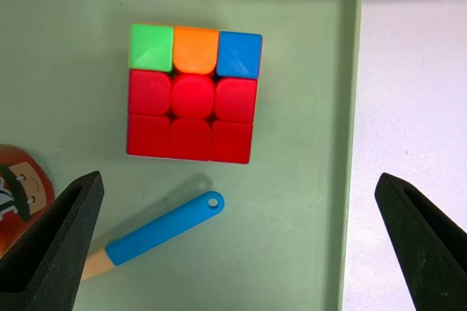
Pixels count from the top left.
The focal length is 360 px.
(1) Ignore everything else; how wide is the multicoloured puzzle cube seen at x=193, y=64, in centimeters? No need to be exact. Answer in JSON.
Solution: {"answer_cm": 5}
